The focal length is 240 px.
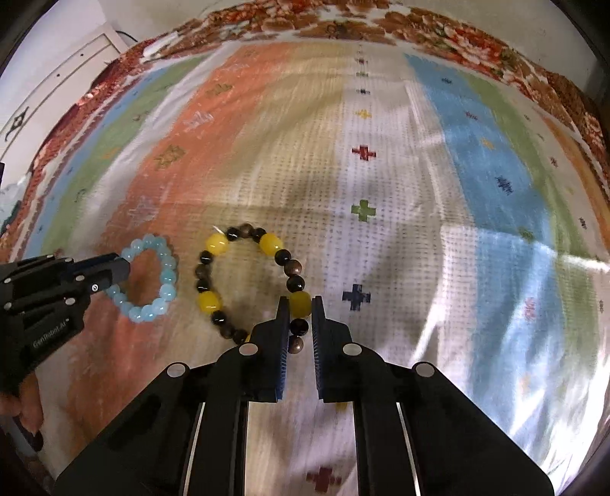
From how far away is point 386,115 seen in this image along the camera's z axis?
0.196 m

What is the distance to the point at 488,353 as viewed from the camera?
10.3 centimetres

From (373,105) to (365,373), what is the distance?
0.240m

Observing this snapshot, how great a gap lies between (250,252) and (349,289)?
0.213 ft

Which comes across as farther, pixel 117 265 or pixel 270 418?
pixel 117 265

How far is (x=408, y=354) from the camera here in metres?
0.111

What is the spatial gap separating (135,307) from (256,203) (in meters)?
0.113

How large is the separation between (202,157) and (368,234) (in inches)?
6.34

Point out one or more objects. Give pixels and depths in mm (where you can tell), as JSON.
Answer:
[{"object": "yellow-and-dark bead bracelet", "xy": [214, 244]}, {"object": "striped cloth", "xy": [477, 160], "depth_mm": 167}]

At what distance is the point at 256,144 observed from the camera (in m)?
0.187

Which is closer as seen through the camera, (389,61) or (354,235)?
(354,235)

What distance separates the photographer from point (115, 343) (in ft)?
0.404

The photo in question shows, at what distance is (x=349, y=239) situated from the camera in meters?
0.141

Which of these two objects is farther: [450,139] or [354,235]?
[450,139]

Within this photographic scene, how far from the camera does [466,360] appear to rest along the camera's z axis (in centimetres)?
10.4

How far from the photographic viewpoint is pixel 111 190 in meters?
0.190

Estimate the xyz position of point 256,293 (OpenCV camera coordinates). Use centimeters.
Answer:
(-2.8, 2.5, 13.4)

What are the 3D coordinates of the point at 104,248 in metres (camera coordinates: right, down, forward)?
(-0.185, -0.002, 0.159)
